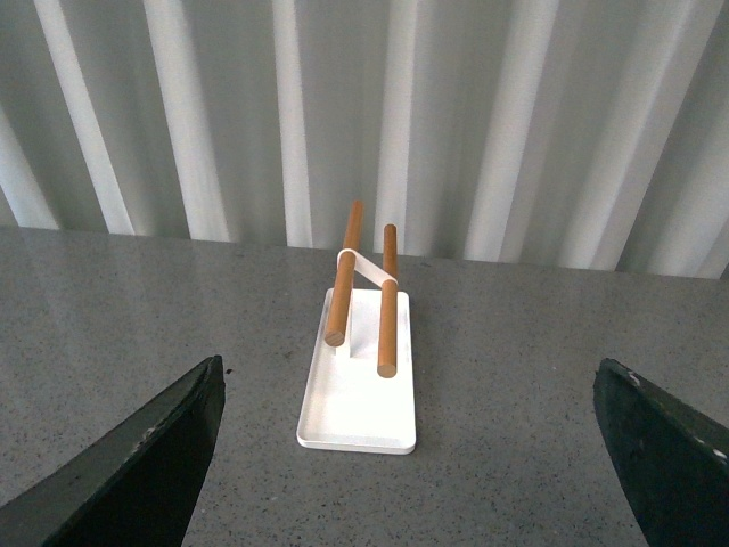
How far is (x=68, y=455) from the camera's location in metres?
0.39

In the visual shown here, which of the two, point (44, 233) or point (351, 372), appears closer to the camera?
point (351, 372)

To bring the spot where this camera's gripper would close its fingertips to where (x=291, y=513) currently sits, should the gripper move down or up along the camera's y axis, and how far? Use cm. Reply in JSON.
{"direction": "down", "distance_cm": 16.2}

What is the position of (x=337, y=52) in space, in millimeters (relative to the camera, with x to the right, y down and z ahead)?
(-34, -290, 577)

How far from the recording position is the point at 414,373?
0.50m

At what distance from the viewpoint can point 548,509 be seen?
0.36 m

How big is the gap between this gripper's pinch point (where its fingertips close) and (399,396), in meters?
0.37

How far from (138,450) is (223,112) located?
641 millimetres

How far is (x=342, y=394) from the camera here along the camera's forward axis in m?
0.46

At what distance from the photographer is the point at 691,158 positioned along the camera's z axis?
2.057 ft

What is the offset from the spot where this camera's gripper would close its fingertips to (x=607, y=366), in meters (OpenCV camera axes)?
(0.043, -0.003, -0.005)

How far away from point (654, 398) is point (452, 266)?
62.7cm

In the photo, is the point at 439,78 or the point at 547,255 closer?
the point at 439,78

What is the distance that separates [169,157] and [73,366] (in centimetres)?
35.2

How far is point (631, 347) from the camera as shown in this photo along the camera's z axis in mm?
548

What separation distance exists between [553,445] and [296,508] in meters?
0.24

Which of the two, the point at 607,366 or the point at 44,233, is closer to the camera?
the point at 607,366

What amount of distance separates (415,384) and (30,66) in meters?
0.68

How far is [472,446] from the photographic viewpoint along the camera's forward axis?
0.42 m

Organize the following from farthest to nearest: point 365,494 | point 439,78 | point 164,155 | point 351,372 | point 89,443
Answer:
point 164,155, point 439,78, point 351,372, point 89,443, point 365,494

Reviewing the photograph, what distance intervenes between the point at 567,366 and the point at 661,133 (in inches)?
13.33

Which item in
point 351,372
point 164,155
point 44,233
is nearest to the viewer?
point 351,372

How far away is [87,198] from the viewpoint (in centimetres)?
75.4

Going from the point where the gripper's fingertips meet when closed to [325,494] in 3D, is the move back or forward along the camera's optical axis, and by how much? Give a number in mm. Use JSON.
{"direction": "forward", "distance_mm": 269}

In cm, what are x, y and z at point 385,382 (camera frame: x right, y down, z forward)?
(2.2, 10.7, 47.8)

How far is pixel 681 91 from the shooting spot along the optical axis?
1.846 ft

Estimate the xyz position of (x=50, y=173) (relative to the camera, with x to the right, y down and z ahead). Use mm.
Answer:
(-505, -171, 725)
